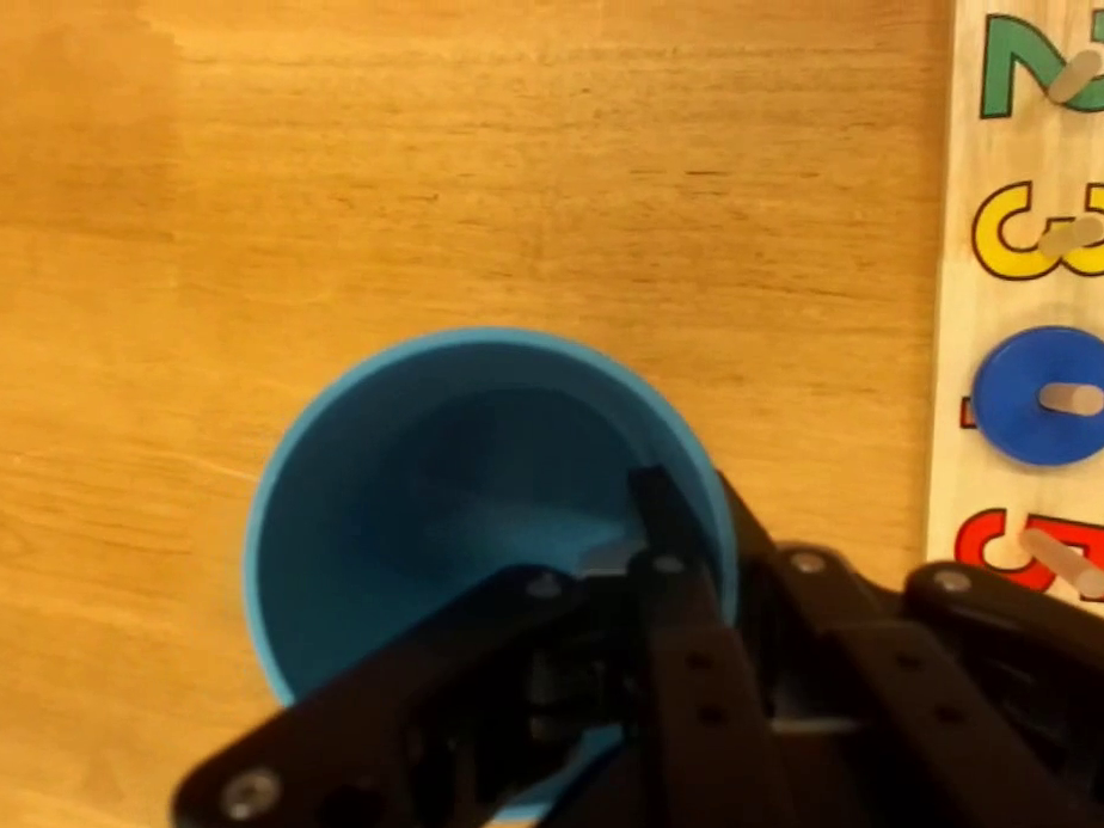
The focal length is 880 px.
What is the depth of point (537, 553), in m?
0.21
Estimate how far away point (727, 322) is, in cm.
27.6
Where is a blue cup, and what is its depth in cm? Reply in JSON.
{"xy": [414, 502], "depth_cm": 19.9}
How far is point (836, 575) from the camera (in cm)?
12.6
